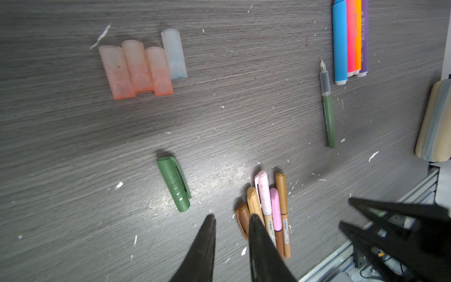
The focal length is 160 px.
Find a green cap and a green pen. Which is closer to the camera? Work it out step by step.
Green cap: pixel (174, 183), depth ≈ 15.3 cm
Green pen: pixel (328, 117), depth ≈ 23.7 cm
Compare the depths: 15.3 < 23.7
Closer: green cap
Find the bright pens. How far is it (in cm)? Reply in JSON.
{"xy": [349, 39], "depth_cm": 21.9}
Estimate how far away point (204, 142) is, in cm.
17.2
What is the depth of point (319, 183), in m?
0.262
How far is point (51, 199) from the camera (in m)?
0.127
